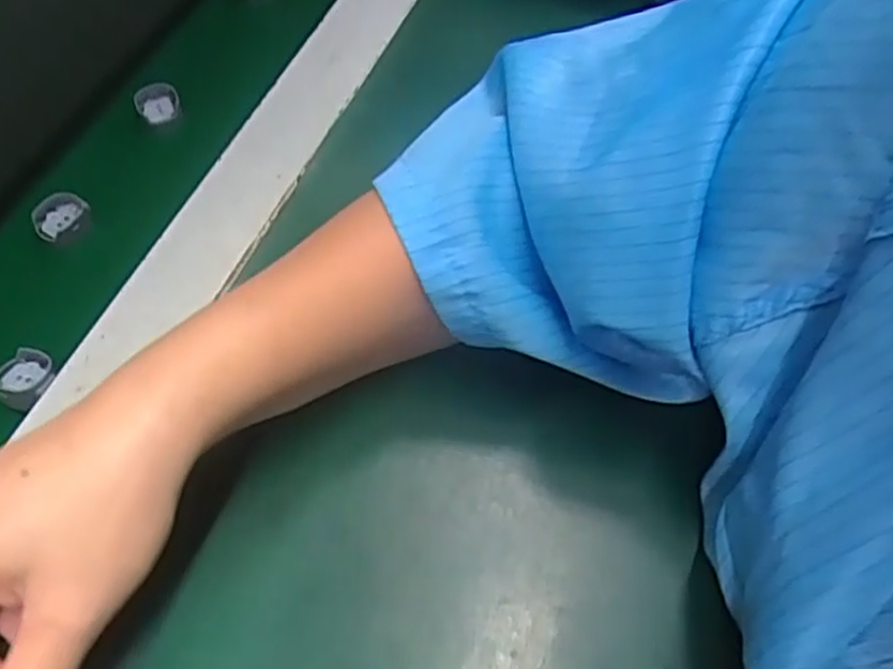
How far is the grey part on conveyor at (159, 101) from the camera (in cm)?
45.0
